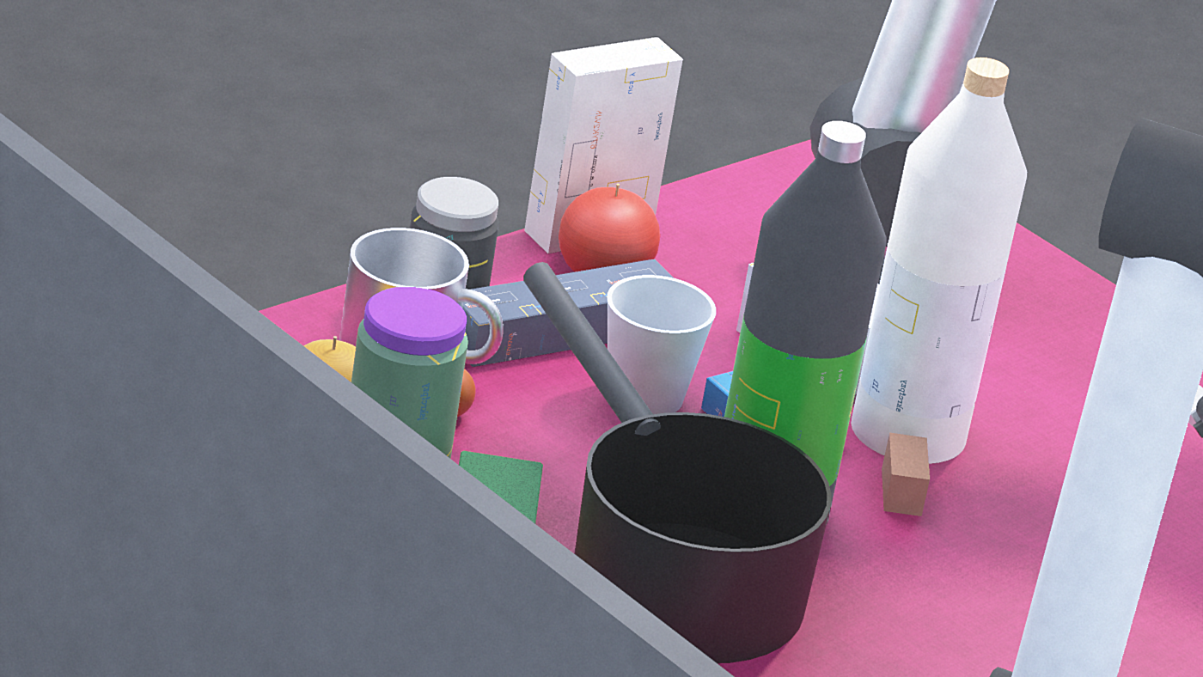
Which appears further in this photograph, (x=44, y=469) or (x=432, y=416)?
(x=432, y=416)

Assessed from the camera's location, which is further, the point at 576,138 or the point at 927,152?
the point at 576,138

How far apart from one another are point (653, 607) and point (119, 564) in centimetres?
38.5

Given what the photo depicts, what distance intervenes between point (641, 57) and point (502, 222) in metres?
1.372

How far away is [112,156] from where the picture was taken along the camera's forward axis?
4.433 metres

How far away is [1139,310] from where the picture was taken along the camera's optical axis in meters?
2.278

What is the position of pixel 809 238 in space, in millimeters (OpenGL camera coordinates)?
(143, 69, -2690)

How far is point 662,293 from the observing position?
294.6cm

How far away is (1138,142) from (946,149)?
559 mm

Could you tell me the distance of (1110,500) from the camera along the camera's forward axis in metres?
2.322

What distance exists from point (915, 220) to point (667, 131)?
1.103 ft

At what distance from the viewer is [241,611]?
237.8 centimetres

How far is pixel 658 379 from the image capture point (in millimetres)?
2904

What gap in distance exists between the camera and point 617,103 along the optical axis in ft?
10.064

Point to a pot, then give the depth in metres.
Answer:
(694, 504), 2.794 metres

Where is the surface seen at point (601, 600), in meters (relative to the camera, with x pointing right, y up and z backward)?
(0.000, -0.141, -2.114)

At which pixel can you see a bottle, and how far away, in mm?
[943,271], 2841 mm

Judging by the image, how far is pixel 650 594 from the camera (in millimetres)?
2645

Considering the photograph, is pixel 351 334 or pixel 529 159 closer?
pixel 351 334
